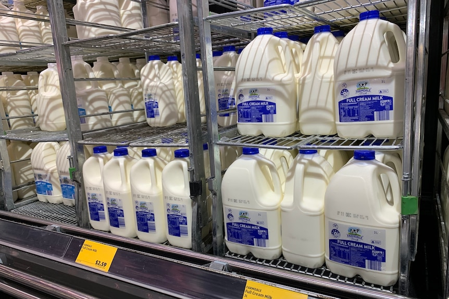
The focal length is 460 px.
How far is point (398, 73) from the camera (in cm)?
87.0
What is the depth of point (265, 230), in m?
0.99
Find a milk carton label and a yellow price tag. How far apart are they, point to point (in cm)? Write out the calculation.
Milk carton label: pixel (357, 246), depth ≈ 89.2 cm
Yellow price tag: pixel (96, 255), depth ≈ 105.7 cm
Offset across the image ≈ 55.7 cm
Depth offset = 105.7 − 89.2 = 16.5 cm
Distance = √(offset across the image² + depth offset²) = √(55.7² + 16.5²) = 58.1 cm
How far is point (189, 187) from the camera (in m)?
1.06
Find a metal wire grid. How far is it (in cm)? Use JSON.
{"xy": [309, 271], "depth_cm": 96.2}
